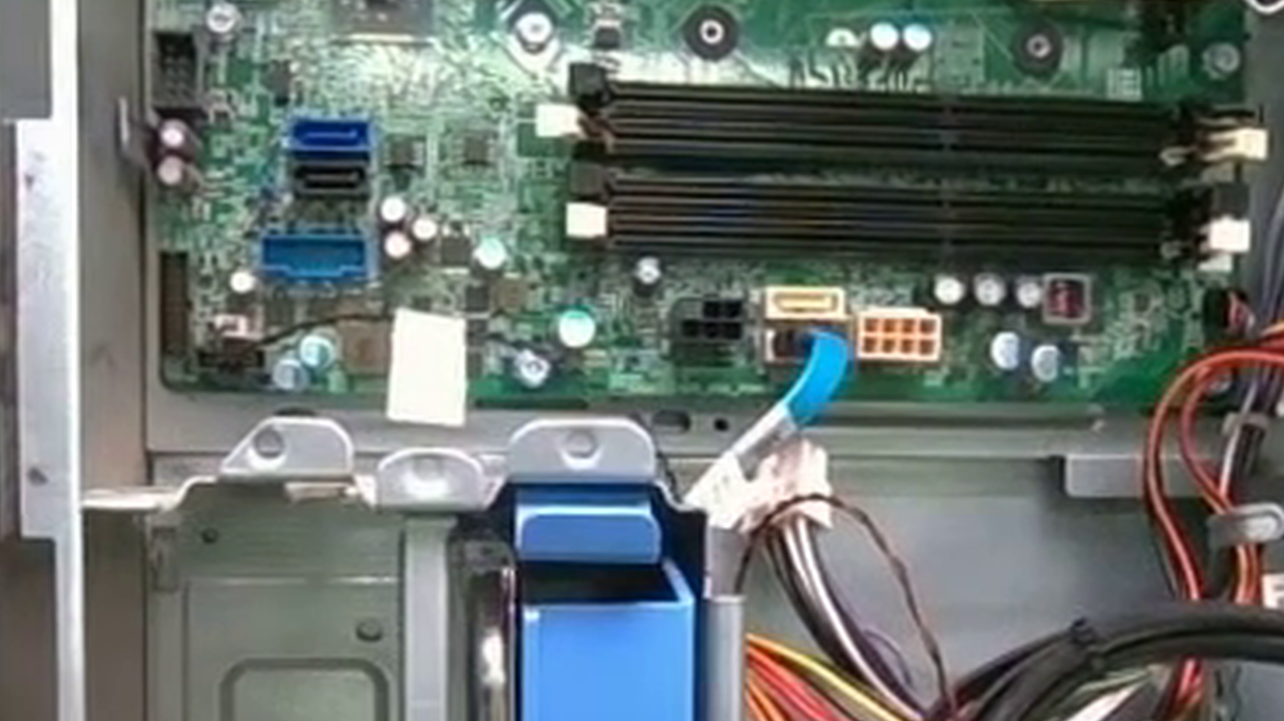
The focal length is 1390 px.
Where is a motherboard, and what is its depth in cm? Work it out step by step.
Location: (593, 33)
Endpoints: (152, 40), (1243, 40)
Size in the image = 1243 - 152 = 1091 px
True size ~ 24.1 cm
Distance from the camera = focal length * true size / size in the image = 1390 * 24.1 / 1091 = 30.7 cm
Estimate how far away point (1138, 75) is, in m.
0.31
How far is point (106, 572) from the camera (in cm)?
26.9
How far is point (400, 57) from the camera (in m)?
0.29
